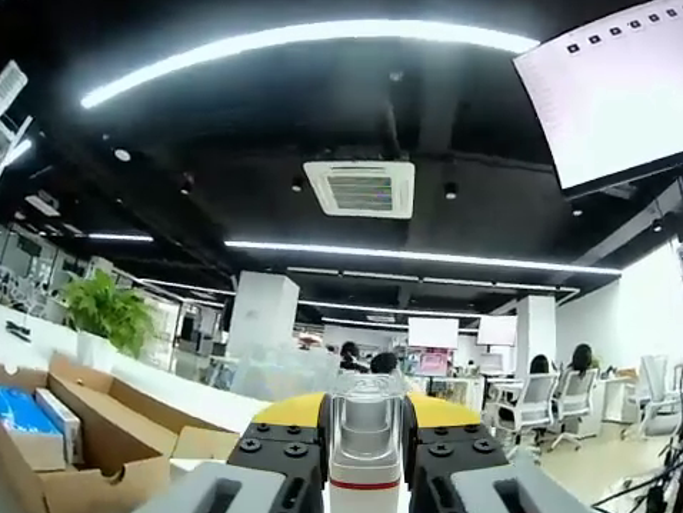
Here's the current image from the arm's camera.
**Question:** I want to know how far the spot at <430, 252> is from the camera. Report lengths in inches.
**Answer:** 133.1 in

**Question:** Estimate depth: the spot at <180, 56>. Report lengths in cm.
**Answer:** 150.8 cm

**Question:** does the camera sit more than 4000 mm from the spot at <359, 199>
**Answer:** no

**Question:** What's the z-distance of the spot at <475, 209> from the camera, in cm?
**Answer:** 263.7 cm

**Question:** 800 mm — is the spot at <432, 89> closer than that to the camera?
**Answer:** no

